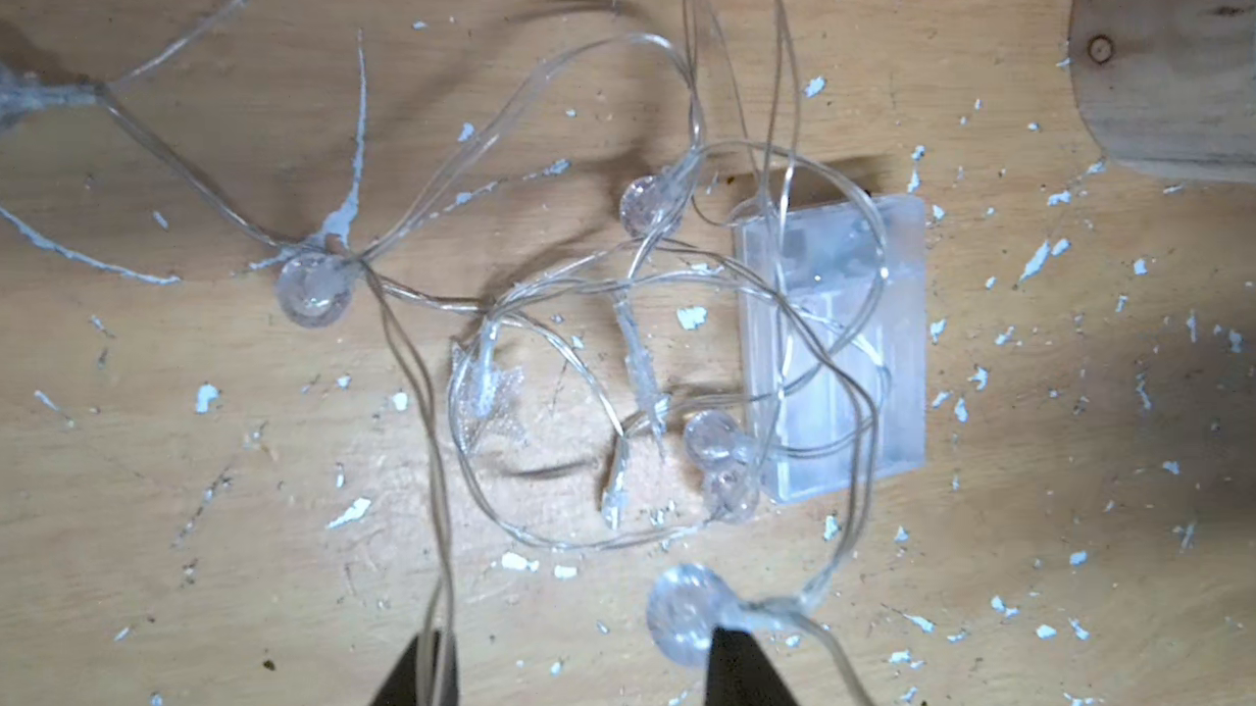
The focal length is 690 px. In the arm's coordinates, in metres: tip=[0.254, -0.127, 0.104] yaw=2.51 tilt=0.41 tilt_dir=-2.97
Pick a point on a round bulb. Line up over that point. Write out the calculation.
Round bulb: at (693, 605)
Spot straight below the gripper: (466, 416)
Offset right in the image: about 0.069 m
Offset up in the image: about -0.066 m
Image right, in the arm's axes = (cos(yaw), sin(yaw)) = (cos(2.51), sin(2.51)) = (-0.807, 0.590)
Image up, in the arm's axes = (-sin(yaw), cos(yaw)) = (-0.590, -0.807)
Move = offset right * image right + offset up * image up = 0.069 * (-0.807, 0.590) + (-0.066) * (-0.590, -0.807) = (-0.017, 0.094) m
Goal = tip + move = (0.254, -0.127) + (-0.017, 0.094) = (0.237, -0.033) m
Length of the move = sqrt((-0.017)^2 + 0.094^2) = 0.096 m
Lined up to begin with (within 0.02 m)? 0.096 >= 0.02, so no
